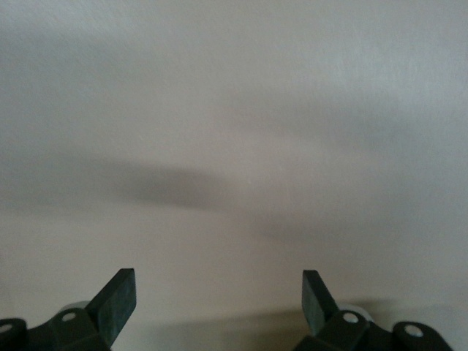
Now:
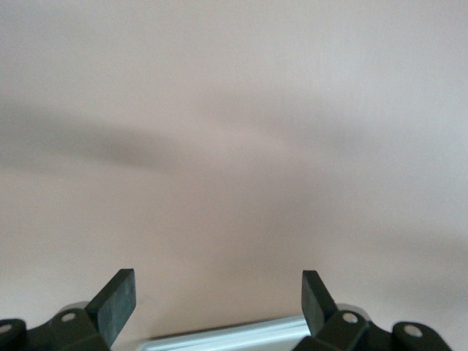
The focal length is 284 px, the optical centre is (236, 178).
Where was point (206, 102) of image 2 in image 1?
[267, 145]
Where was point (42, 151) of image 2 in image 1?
[89, 213]
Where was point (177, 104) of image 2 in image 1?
[233, 150]
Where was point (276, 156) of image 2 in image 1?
[355, 201]
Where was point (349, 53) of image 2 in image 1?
[451, 64]
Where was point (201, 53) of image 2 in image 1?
[259, 89]
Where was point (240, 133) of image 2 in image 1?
[309, 177]
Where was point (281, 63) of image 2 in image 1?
[358, 90]
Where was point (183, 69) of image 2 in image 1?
[239, 110]
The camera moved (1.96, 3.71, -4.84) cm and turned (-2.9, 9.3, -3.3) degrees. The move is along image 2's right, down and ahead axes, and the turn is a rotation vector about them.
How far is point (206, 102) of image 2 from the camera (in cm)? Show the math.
Match in image 1: (267, 145)
Lens distortion: small
Without the rotation = (267, 145) rotated by (2.9, -9.3, 3.3) degrees = (223, 131)
Shift in y = 131 - 102 = 29 px
Pixels from centre = 131 - 178 = -47 px
Depth = (focal length · move down - pixels from centre · move ahead) / shift = (284 · 3.71 - (-47) · (-4.84)) / 29 = (1053.64 - 227.48) / 29 = 826.16 / 29 = 28.5 cm
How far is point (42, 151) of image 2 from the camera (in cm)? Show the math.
Match in image 1: (89, 213)
Lens distortion: small
Without the rotation = (89, 213) rotated by (2.9, -9.3, 3.3) degrees = (24, 191)
Shift in y = 191 - 151 = 40 px
Pixels from centre = 191 - 178 = 13 px
Depth = (focal length · move down - pixels from centre · move ahead) / shift = (284 · 3.71 - 13 · (-4.84)) / 40 = (1053.64 - (-62.92)) / 40 = 1116.56 / 40 = 27.9 cm
